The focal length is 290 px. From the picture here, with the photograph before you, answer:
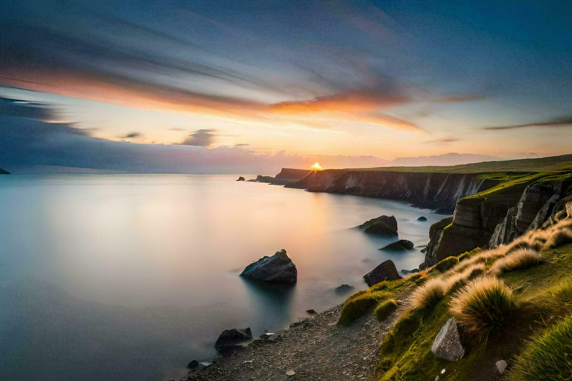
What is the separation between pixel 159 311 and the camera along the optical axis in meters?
23.4

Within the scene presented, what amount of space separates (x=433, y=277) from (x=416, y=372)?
1007 cm

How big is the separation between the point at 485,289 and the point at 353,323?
961cm

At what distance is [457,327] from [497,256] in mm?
8561

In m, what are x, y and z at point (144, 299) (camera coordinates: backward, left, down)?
(-25.78, 12.73, 9.79)

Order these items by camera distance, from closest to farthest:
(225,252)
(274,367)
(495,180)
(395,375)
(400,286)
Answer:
(395,375), (274,367), (400,286), (225,252), (495,180)

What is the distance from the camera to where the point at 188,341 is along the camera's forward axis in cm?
1862

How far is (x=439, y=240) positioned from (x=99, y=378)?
29316mm

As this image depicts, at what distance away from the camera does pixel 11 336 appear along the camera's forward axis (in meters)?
19.9

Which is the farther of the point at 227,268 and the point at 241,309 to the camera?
the point at 227,268

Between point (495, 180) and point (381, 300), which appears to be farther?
point (495, 180)

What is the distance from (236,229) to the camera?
6338 cm

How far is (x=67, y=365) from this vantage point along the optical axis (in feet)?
55.1

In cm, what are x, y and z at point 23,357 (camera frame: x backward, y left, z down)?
(-1758, 1608, 1028)

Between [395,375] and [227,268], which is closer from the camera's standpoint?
[395,375]

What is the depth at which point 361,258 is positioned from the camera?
130 feet

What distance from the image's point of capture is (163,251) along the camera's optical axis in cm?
4369

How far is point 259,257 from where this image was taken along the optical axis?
4091 cm

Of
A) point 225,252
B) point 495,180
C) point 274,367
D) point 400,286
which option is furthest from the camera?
point 495,180

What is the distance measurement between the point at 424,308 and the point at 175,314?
65.5ft

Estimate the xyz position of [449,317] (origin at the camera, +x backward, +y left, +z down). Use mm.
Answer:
(-7980, -4547, 3539)

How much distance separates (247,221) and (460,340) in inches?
2705

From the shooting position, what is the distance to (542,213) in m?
19.0
